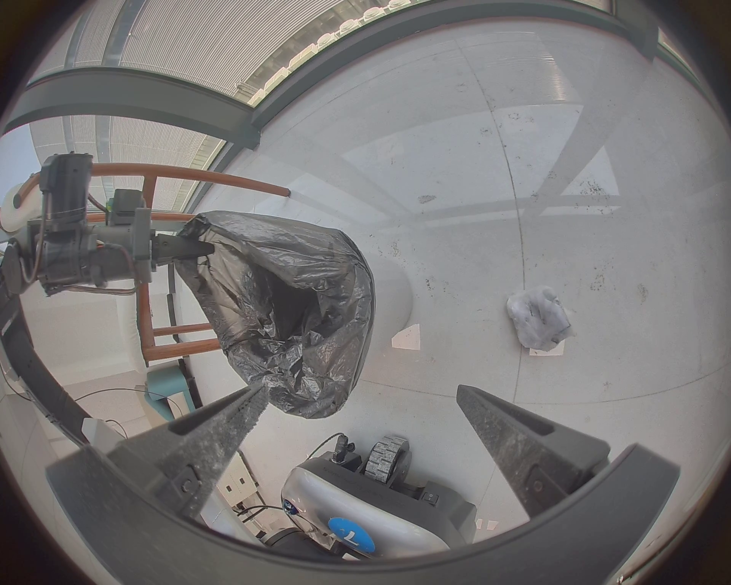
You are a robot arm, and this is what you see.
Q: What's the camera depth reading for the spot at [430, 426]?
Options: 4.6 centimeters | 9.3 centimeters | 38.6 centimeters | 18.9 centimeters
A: 38.6 centimeters
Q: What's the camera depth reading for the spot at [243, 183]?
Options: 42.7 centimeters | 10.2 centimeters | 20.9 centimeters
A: 42.7 centimeters
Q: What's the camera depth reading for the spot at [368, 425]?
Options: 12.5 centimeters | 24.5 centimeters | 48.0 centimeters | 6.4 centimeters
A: 48.0 centimeters
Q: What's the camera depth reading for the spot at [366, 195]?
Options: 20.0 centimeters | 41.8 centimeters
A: 41.8 centimeters
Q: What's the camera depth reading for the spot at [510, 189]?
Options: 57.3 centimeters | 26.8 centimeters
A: 26.8 centimeters
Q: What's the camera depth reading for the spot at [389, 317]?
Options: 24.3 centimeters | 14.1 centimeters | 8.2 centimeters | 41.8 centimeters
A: 41.8 centimeters
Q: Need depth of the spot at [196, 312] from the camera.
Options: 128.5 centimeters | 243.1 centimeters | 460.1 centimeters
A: 128.5 centimeters
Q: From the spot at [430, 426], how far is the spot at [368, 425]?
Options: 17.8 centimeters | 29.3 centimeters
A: 17.8 centimeters
